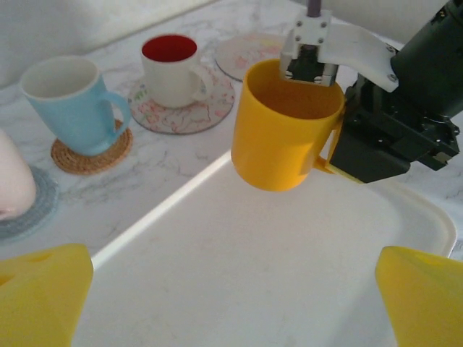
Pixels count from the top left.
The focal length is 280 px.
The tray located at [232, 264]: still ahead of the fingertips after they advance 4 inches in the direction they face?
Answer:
yes
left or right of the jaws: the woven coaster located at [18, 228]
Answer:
left
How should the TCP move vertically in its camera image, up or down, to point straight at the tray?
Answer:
down
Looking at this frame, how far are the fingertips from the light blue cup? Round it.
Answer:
14 inches
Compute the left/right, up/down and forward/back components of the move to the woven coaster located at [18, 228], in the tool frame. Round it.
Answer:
left by 9 inches, down by 5 inches, forward by 7 inches
